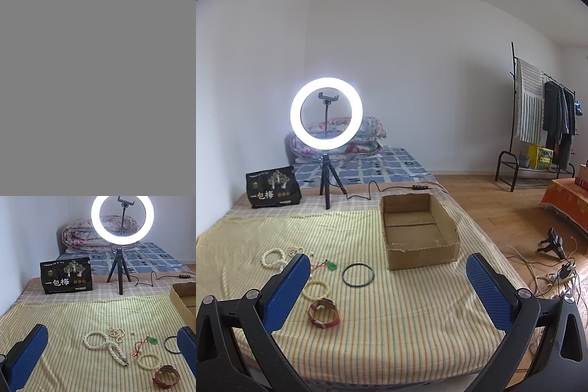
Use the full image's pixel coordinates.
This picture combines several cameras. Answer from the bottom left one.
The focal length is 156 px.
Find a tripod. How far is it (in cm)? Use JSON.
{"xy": [119, 265], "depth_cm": 67.2}
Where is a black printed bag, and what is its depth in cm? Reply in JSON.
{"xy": [66, 278], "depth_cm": 66.6}
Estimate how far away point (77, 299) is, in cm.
62.9
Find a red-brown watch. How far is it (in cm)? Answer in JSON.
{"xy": [166, 376], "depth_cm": 29.7}
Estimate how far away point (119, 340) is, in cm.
42.0
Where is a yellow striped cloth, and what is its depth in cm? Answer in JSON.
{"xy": [70, 325], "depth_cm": 47.8}
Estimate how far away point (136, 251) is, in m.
1.37
